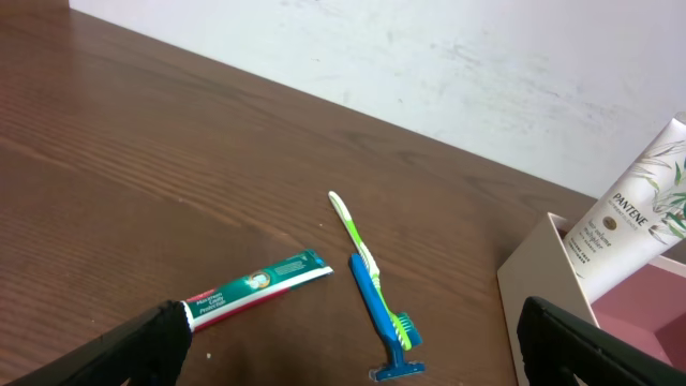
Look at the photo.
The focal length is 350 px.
[request] If this photo were mirrored left-to-right, would the white Pantene tube at pixel (x=632, y=225) appear on the right or left of the toothpaste tube at pixel (x=225, y=300)?
A) left
B) right
[reply] A
[request] A speaker who always confuses left and right asks for 'the right one' of the white Pantene tube at pixel (x=632, y=225) and the toothpaste tube at pixel (x=225, y=300) in this picture. Which do they actually want, the toothpaste tube at pixel (x=225, y=300) or the white Pantene tube at pixel (x=632, y=225)?
A) the toothpaste tube
B) the white Pantene tube
[reply] A
